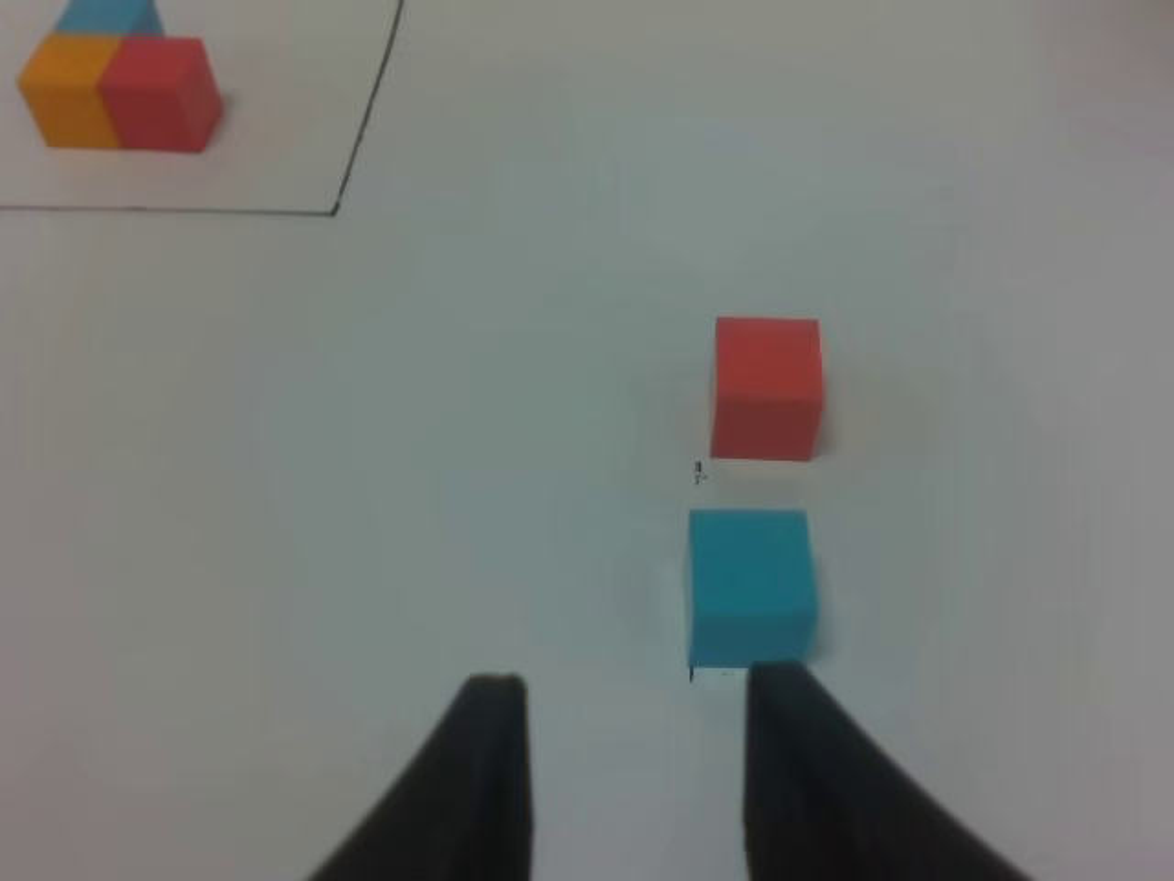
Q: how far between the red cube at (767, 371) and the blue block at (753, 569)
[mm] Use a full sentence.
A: From the red cube at (767, 371) to the blue block at (753, 569) it is 87mm.
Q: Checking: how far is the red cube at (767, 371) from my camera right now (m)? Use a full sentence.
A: The z-distance from the camera to the red cube at (767, 371) is 0.419m.
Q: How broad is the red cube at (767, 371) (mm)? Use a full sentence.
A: For the red cube at (767, 371), the width is 41mm.
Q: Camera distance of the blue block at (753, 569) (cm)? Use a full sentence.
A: The range from the camera to the blue block at (753, 569) is 36.6cm.
